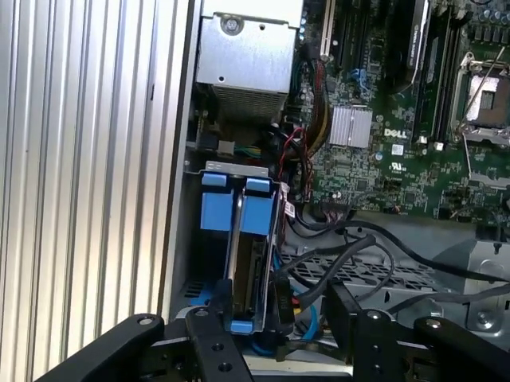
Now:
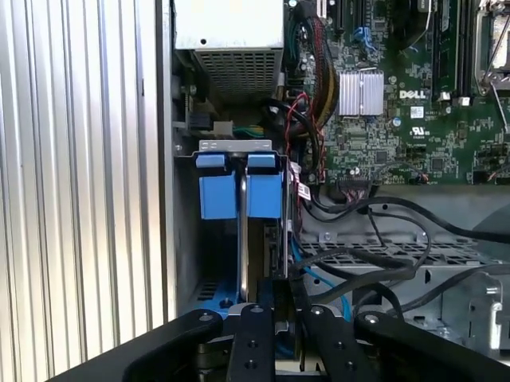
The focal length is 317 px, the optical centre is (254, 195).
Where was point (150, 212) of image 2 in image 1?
[145, 209]
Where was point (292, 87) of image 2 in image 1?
[290, 114]
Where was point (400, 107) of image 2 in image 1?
[383, 143]
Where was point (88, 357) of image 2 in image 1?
[70, 338]
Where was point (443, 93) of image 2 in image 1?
[421, 137]
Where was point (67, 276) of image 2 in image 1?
[59, 260]
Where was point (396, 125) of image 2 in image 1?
[378, 159]
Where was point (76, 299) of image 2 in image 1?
[65, 283]
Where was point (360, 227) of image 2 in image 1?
[335, 245]
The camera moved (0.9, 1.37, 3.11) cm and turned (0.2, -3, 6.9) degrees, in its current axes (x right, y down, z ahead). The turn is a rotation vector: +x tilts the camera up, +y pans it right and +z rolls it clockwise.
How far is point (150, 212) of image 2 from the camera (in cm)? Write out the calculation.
Same point in image 1: (145, 209)
Lens distortion: small
Without the rotation = (145, 209) rotated by (-0.2, 3, -6.9) degrees = (166, 222)
Disparity in x = 166 - 150 = 16 px
Pixels from centre = 166 - 254 = -88 px
Depth = (focal length * move right - pixels from centre * move ahead) / disparity = (317 * 0.9 - (-88) * 3.11) / 16 = (285.3 - (-273.68)) / 16 = 558.98 / 16 = 34.9 cm
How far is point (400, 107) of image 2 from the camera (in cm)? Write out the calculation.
Same point in image 1: (383, 143)
Lens distortion: small
Without the rotation = (383, 143) rotated by (-0.2, 3, -6.9) degrees = (395, 127)
Disparity in y = 127 - 107 = 20 px
Pixels from centre = 127 - 195 = -68 px
Depth = (focal length * move down - pixels from centre * move ahead) / disparity = (317 * 1.37 - (-68) * 3.11) / 20 = (434.29 - (-211.48)) / 20 = 645.77 / 20 = 32.3 cm
